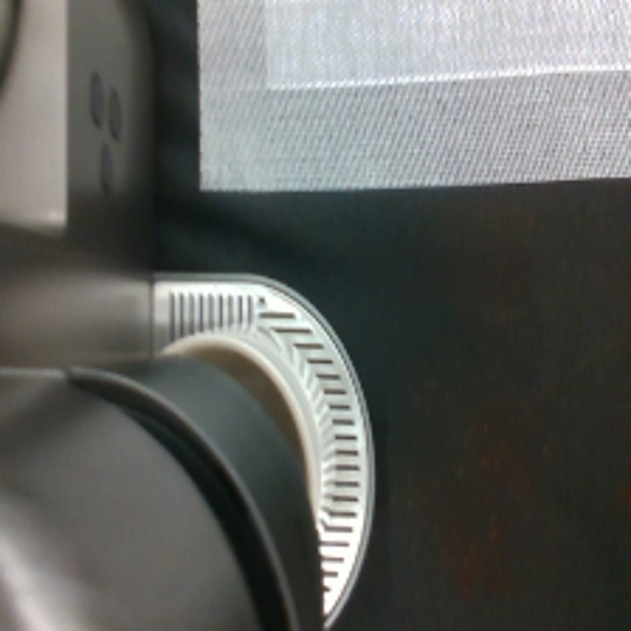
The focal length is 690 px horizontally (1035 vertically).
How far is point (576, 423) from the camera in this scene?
40.8cm

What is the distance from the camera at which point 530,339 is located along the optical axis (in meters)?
0.41

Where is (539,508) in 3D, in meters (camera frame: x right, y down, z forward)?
(0.125, 0.075, 0.409)

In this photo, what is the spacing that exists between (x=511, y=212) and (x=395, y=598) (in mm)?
167

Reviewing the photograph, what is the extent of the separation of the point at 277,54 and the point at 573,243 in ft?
0.62

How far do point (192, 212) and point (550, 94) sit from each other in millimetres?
217

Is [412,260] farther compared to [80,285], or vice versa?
[412,260]

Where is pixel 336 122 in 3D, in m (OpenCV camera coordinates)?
(0.007, -0.078, 0.417)

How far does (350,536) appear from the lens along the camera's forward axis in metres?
0.39

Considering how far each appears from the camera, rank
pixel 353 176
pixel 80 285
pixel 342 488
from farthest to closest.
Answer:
pixel 353 176, pixel 342 488, pixel 80 285

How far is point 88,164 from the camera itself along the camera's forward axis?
31.1cm

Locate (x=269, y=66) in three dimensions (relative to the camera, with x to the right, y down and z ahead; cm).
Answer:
(-3.4, -10.1, 41.9)

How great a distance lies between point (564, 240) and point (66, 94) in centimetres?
27.6

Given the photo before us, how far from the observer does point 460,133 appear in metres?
0.41

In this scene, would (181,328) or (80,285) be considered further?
(181,328)

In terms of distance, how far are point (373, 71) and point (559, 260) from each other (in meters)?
0.13

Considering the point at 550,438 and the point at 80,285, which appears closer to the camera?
the point at 80,285

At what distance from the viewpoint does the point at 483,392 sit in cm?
41.1

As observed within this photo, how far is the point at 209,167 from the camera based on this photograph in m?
0.42

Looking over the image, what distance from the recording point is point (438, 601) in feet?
1.35

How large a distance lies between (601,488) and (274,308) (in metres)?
0.20

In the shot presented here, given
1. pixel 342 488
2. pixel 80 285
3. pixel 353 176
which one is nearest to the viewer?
pixel 80 285

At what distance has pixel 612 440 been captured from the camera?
40.6 cm
